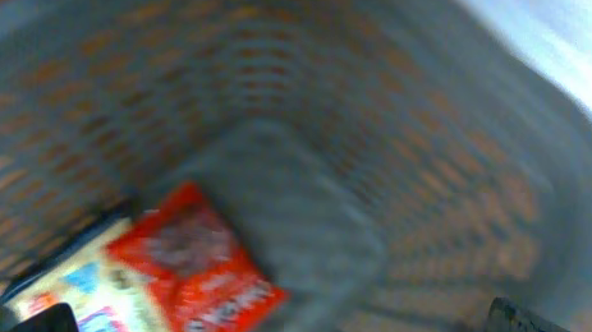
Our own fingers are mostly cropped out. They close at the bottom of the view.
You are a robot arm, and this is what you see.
What's the left-right separation from the fingertips to the snack bag at (179,248)?

Lining my fingers up with the snack bag at (179,248) takes a sideways move of 10.8 centimetres left.

In the direction the fingers point, how far is the basket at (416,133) ahead of the jaws?

Projected onto the approach axis, the distance from the fingertips to the basket comes to 21.2 centimetres.

In gripper-forward terms, how far away is the snack bag at (179,248) from the tips?

The forward offset of the snack bag at (179,248) from the gripper's fingertips along the tool axis is 27.5 centimetres.

How much left-right adjustment before the fingers are lined up with the basket?

To be in line with the basket, the fingertips should slide 9.3 centimetres right.

